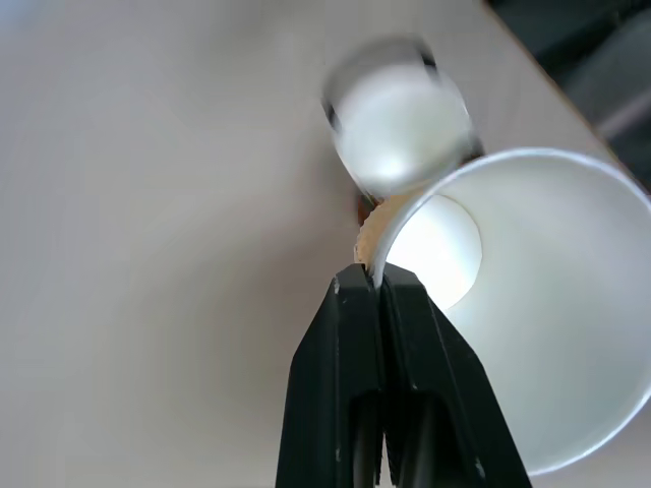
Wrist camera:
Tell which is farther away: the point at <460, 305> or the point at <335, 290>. the point at <460, 305>
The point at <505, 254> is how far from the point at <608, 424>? 7.2 centimetres
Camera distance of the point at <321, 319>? 7.1 centimetres
